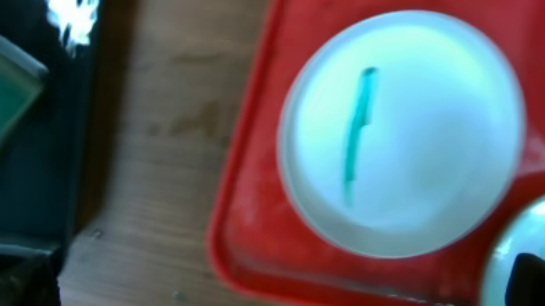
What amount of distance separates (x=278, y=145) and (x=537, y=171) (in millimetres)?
219

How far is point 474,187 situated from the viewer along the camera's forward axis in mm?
356

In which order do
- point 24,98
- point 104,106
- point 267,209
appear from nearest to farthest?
1. point 24,98
2. point 104,106
3. point 267,209

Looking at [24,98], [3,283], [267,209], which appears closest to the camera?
[3,283]

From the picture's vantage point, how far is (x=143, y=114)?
32.6 cm

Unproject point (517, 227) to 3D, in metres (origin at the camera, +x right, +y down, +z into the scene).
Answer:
(0.198, 0.060, 0.362)

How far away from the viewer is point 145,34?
312 millimetres

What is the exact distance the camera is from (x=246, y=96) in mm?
316

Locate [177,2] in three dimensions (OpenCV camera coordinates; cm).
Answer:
(-6.6, -10.5, 30.9)

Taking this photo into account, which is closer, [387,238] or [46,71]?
[46,71]

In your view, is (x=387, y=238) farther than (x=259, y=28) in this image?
Yes

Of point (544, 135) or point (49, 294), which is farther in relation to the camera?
point (544, 135)

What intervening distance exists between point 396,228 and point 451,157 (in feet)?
0.232

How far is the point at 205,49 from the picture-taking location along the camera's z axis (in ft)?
1.046

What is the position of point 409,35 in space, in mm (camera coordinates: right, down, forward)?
(99, -85, 318)

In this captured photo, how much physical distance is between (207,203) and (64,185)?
0.103 m

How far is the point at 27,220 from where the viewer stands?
0.333 metres

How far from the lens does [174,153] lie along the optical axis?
33.6 cm

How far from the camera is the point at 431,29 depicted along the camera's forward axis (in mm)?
316

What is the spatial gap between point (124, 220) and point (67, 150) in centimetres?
6.6

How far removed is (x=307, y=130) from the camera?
1.096 ft

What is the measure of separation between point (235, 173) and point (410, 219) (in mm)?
145

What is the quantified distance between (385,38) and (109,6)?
0.640 ft
